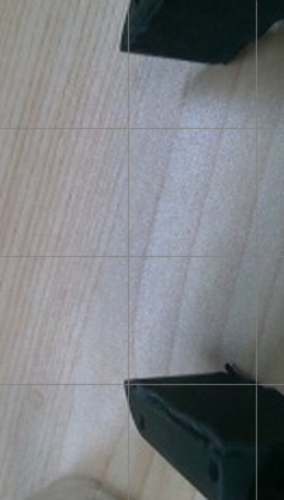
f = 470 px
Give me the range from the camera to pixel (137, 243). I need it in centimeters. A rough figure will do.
About 12 centimeters
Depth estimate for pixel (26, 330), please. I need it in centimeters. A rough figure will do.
About 13 centimeters
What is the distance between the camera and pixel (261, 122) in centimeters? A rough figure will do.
About 10 centimeters
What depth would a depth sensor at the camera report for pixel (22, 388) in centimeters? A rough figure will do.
About 13 centimeters
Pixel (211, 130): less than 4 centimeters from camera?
No
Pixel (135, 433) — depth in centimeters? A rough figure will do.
About 12 centimeters
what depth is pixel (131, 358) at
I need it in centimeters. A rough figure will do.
About 12 centimeters
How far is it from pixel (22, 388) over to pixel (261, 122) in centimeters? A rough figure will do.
About 9 centimeters
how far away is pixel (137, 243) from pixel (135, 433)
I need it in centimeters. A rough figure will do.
About 5 centimeters
